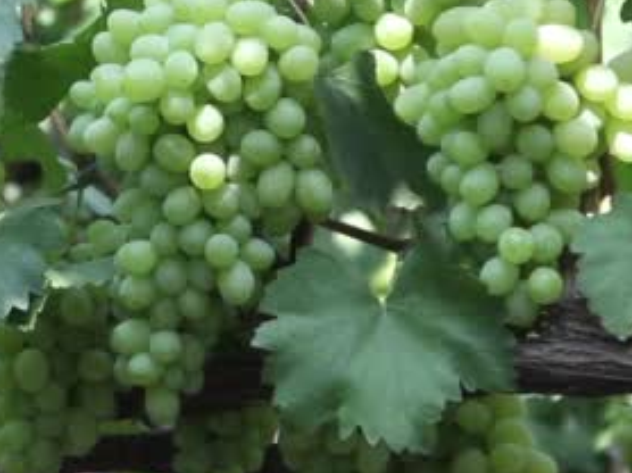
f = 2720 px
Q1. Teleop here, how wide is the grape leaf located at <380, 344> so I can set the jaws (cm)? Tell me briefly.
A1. Something like 11.3cm.

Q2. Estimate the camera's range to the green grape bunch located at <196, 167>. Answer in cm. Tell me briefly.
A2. Roughly 118.7cm.

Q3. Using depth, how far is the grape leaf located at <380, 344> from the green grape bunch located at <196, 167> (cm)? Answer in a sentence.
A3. The distance is about 11.3cm.

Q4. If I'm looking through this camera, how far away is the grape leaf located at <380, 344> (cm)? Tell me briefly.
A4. Depth: 119.8cm.

